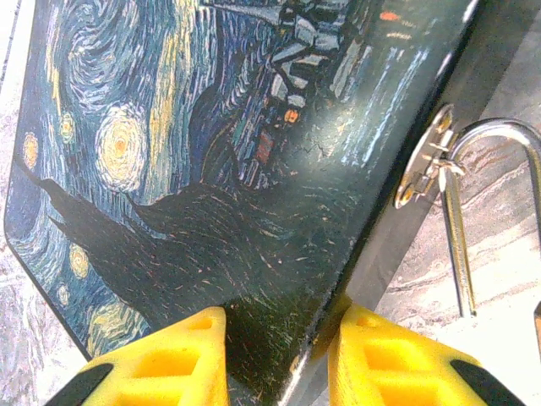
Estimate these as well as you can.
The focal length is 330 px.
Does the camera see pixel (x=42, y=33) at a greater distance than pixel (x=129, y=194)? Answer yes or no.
Yes
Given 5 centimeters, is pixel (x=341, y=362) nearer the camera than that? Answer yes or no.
No
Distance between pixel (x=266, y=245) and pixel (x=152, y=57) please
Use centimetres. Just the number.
7.2
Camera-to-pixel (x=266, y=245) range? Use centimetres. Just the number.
8.2
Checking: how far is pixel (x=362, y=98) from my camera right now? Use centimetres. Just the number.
6.5
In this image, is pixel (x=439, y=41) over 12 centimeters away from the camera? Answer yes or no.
No
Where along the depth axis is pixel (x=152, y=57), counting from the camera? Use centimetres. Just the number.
10.5
